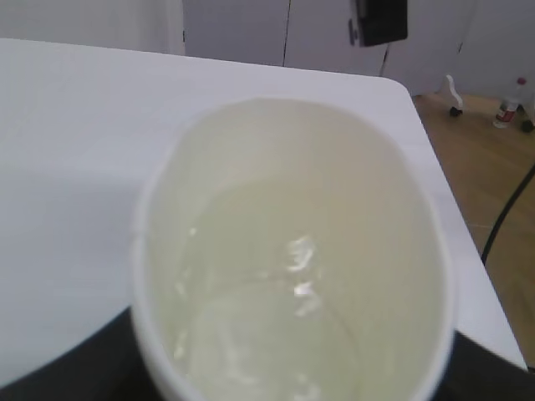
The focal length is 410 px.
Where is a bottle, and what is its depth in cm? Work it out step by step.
Position in the image: (510, 104)
Edge pixels: (498, 127), (523, 78)
Apparent size = sqrt((523 - 498)^2 + (127 - 78)^2) = 55 px
Real size ≈ 21.9 cm
Depth = focal length * real size / apparent size = 410 * 21.9 / 55 = 163.3 cm
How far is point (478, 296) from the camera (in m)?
0.256
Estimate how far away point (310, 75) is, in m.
0.490
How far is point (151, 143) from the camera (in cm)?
35.5
